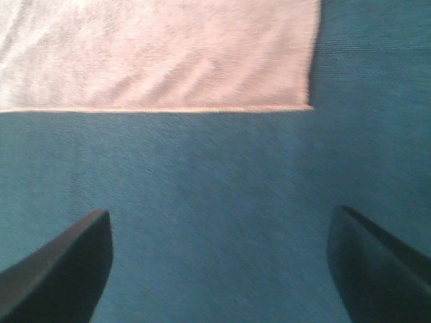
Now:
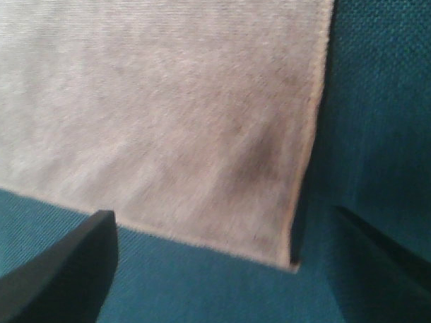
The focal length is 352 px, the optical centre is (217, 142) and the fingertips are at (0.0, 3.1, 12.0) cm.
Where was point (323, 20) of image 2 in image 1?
out of view
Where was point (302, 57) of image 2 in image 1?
out of view
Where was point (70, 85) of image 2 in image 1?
[142, 22]
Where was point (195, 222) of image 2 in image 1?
[239, 94]
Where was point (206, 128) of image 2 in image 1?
[245, 31]
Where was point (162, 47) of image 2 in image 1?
out of view
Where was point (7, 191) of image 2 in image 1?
[80, 111]
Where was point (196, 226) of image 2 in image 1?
[240, 97]
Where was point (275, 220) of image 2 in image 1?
[296, 75]
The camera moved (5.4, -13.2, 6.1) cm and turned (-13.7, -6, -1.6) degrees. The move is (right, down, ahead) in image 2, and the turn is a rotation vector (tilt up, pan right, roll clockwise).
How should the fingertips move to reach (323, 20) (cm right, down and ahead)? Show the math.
Match in image 1: out of view, so can't triangulate
Estimated depth ≈ 13.8 cm
Right of the camera = (x - centre x) · depth / focal length = (323 - 217) · 13.8 / 352 = 4.2 cm
Down from the camera = (y - centre y) · depth / focal length = (20 - 142) · 13.8 / 352 = -4.8 cm
Offset = (right, down, depth) - fingertips = (4.2, -4.8, 13.8) - (0.0, 3.1, 12.0) = (4.2, -7.9, 1.8) cm
Between the fingers? no
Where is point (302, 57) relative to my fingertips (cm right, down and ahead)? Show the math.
Match in image 1: out of view, so can't triangulate
Estimated depth ≈ 14.3 cm
Right of the camera = (x - centre x) · depth / focal length = (302 - 217) · 14.3 / 352 = 3.5 cm
Down from the camera = (y - centre y) · depth / focal length = (57 - 142) · 14.3 / 352 = -3.5 cm
Offset = (right, down, depth) - fingertips = (3.5, -3.5, 14.3) - (0.0, 3.1, 12.0) = (3.5, -6.6, 2.3) cm
Between the fingers? no
